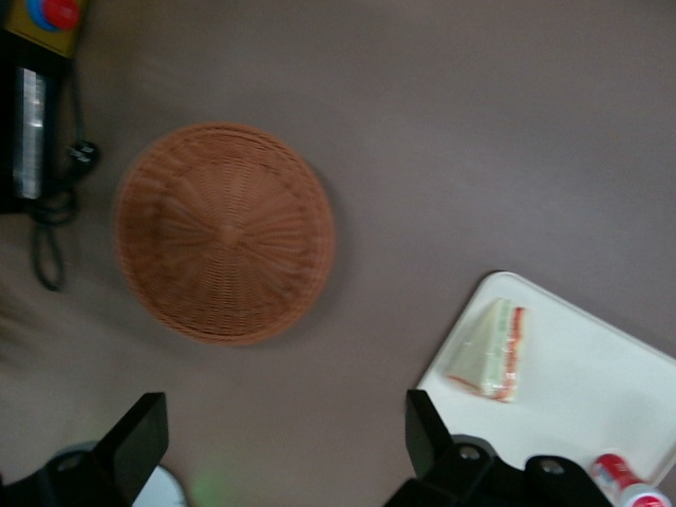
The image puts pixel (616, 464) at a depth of 0.590 m.
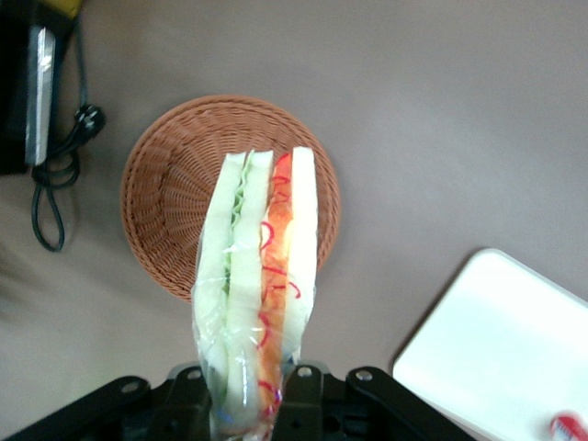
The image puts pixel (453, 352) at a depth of 0.568 m.
